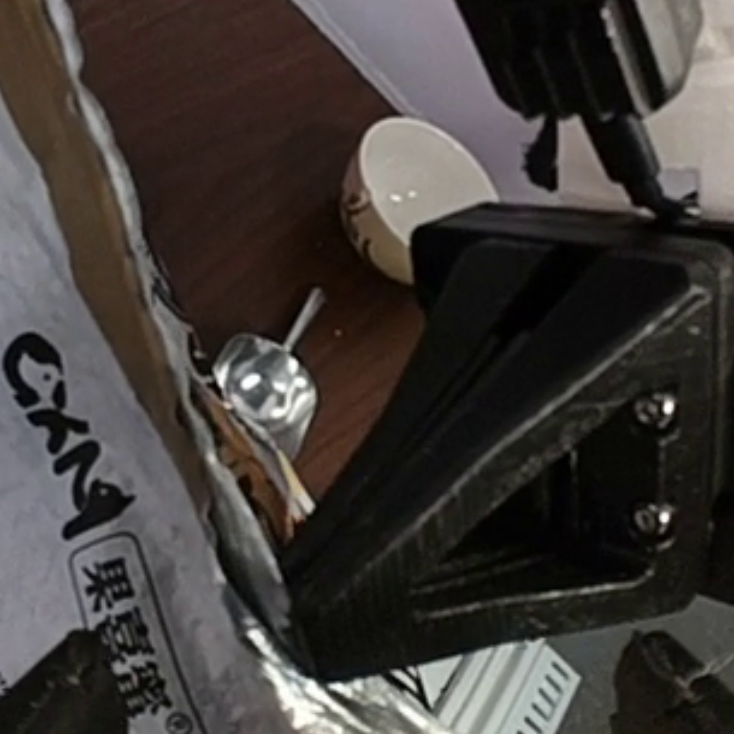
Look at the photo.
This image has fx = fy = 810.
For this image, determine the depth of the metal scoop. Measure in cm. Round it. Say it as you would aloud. Forty-one centimetres
